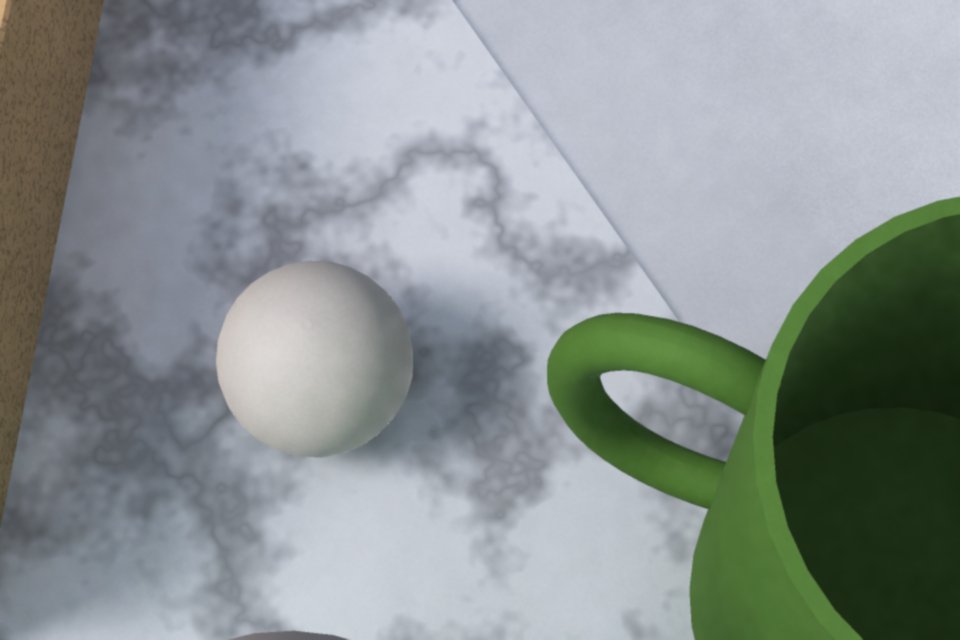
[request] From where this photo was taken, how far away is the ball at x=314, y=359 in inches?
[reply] 14.8 in
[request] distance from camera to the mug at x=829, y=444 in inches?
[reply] 16.0 in
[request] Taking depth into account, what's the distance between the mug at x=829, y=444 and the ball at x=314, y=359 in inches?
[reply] 4.4 in
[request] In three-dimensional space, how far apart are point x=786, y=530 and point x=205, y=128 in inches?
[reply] 7.7 in
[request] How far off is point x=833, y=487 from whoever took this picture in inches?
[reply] 15.8 in
